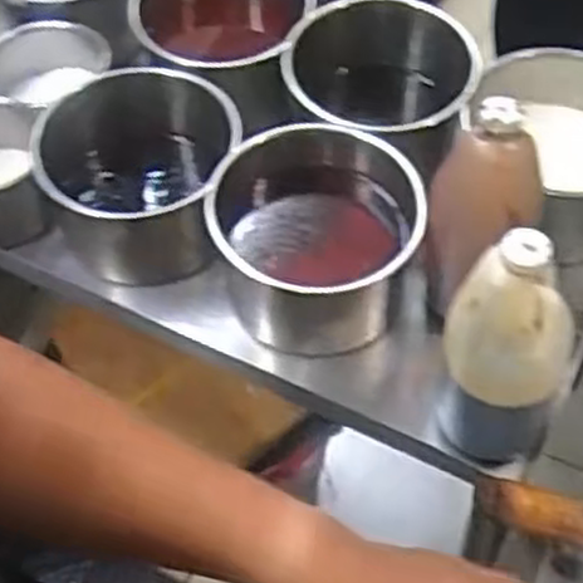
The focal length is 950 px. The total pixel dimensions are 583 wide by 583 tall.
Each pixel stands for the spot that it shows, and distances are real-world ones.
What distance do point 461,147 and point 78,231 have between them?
0.361 m

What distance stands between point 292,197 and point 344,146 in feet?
0.227

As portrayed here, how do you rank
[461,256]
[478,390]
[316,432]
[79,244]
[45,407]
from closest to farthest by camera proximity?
1. [45,407]
2. [478,390]
3. [461,256]
4. [79,244]
5. [316,432]

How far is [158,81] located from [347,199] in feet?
0.682

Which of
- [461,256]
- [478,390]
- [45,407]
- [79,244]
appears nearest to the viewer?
[45,407]

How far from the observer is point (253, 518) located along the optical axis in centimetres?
50.1

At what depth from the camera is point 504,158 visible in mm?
682

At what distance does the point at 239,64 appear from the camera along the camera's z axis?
88.0 cm

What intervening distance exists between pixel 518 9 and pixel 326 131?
641 mm

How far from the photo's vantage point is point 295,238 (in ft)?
2.684

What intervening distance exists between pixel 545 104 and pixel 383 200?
20.5 cm

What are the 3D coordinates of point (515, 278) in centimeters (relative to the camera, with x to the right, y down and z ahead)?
(14.5, -0.9, 61.1)

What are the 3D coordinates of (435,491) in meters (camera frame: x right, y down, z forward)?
(0.162, 0.225, 1.080)

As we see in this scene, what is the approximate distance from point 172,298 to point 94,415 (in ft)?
1.194

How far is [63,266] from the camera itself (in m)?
0.852

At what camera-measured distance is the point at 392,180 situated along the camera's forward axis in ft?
2.696

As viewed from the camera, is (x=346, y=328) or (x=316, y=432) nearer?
(x=346, y=328)

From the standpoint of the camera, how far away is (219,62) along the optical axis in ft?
2.860

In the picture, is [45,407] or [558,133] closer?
[45,407]

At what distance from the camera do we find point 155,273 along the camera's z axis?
870 millimetres

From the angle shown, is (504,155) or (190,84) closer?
(504,155)

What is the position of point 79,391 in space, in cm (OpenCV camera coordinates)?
(-10.9, 5.1, 49.5)

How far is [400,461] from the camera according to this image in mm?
1093
